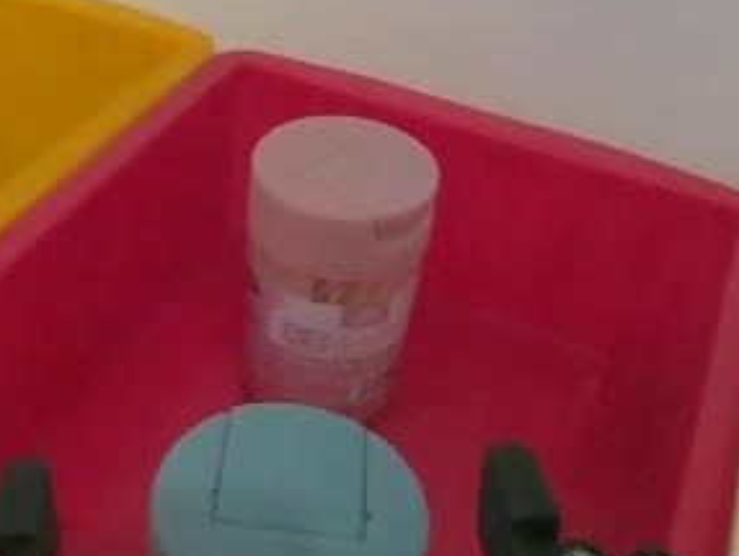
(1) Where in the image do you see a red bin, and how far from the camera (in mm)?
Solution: [611, 223], 323 mm
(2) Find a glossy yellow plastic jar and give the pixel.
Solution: not in frame
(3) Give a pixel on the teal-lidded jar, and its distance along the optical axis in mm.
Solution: [288, 534], 176 mm
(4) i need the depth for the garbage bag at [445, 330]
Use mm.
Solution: garbage bag not found
